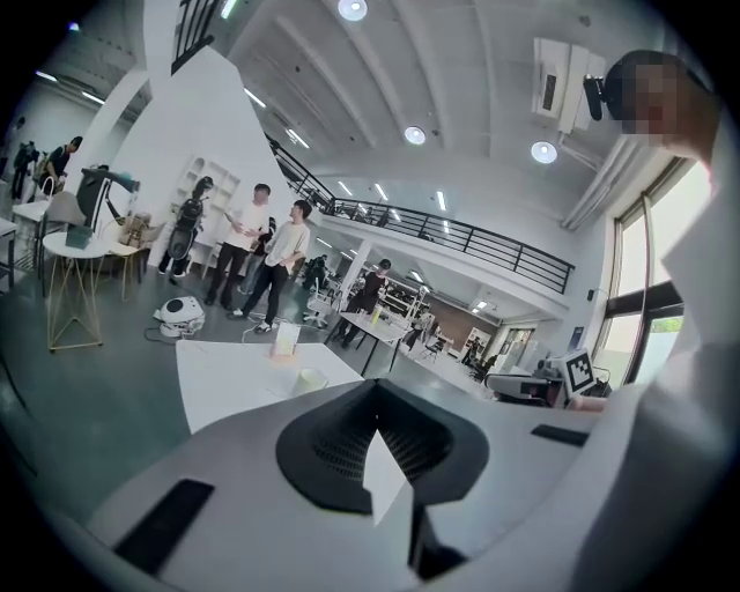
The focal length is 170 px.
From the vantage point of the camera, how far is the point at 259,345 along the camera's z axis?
2.087ft

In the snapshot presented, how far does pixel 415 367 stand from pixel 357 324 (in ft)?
8.55

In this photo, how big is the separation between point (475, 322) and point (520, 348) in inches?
93.32

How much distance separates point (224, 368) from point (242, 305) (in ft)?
8.11

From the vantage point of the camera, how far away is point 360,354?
302.4 centimetres

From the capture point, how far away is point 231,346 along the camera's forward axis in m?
0.53

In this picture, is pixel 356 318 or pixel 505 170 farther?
pixel 505 170

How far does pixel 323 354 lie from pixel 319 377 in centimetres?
34.9

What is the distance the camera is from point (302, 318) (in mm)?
3231

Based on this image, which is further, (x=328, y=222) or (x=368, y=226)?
(x=328, y=222)

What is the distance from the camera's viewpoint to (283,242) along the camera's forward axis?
82.61 inches

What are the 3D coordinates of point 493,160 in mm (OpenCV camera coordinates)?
(3552, -3998, 3773)

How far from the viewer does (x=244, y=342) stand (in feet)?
5.42

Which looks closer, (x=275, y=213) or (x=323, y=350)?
(x=323, y=350)

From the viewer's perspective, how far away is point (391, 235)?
446.0 cm

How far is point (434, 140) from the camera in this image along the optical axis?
4.32 meters

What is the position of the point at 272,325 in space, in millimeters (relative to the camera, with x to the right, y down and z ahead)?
(-1433, 432, 2285)
